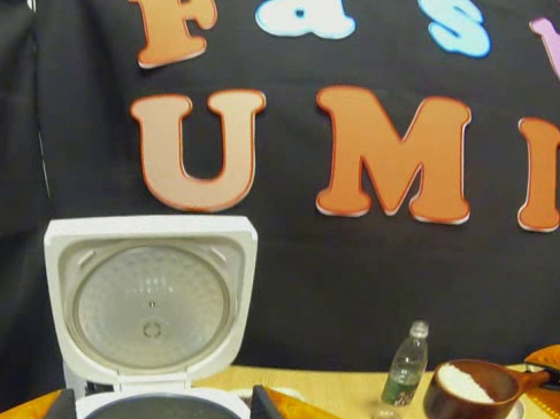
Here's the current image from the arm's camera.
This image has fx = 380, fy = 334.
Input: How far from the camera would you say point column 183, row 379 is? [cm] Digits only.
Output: 44.3
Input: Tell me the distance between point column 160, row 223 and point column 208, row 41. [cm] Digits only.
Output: 65.5
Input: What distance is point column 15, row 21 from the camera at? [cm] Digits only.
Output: 73.8
